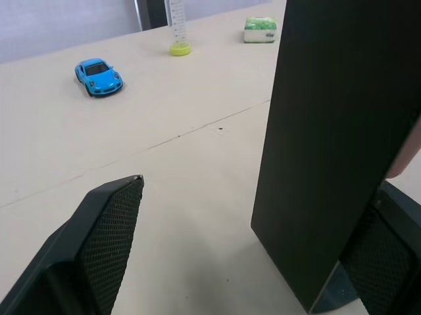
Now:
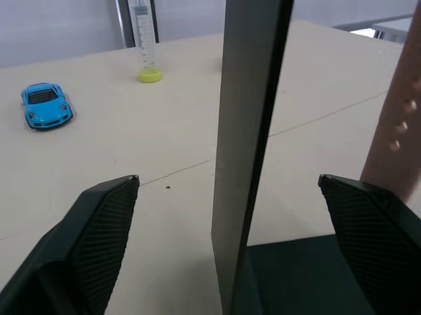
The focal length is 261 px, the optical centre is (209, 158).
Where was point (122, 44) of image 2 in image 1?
[140, 27]
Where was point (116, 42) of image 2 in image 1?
[134, 25]
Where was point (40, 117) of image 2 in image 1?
[99, 85]
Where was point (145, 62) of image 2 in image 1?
[177, 37]
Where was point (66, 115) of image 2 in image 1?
[119, 83]
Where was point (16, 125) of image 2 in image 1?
[75, 95]
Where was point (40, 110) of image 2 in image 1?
[97, 79]
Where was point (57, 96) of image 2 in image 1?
[108, 68]
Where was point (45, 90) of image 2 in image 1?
[98, 64]
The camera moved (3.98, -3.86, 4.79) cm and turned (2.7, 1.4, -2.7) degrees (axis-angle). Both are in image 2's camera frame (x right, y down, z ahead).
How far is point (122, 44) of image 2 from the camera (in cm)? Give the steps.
Same point in image 1: (140, 27)
Lens distortion: small
With the camera's turn undone = (140, 27) rotated by (-2.7, -1.4, 2.7) degrees = (141, 38)
Shift in x = 141 - 122 = 19 px
Pixels from centre = 141 - 209 = -68 px
Depth = (focal length * move right - pixels from centre * move ahead) / shift = (261 * 3.98 - (-68) * 4.79) / 19 = (1038.78 - (-325.72)) / 19 = 1364.5 / 19 = 71.8 cm
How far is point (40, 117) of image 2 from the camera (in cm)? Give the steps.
Same point in image 1: (99, 85)
Lens distortion: small
With the camera's turn undone = (99, 85) rotated by (-2.7, -1.4, 2.7) degrees = (96, 92)
Shift in x = 96 - 40 = 56 px
Pixels from centre = 96 - 209 = -113 px
Depth = (focal length * move right - pixels from centre * move ahead) / shift = (261 * 3.98 - (-113) * 4.79) / 56 = (1038.78 - (-541.27)) / 56 = 1580.05 / 56 = 28.2 cm
